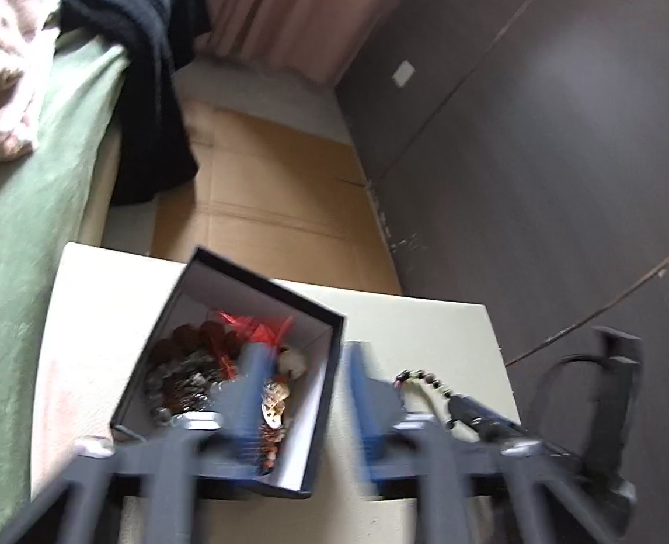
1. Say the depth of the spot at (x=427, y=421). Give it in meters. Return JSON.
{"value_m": 0.084}
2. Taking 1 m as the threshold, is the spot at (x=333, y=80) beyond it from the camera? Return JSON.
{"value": true}
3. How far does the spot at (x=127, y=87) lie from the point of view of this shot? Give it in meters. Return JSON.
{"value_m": 0.431}
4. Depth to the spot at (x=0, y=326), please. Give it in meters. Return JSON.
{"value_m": 0.151}
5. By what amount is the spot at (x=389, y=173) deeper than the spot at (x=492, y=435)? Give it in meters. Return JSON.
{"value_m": 0.979}
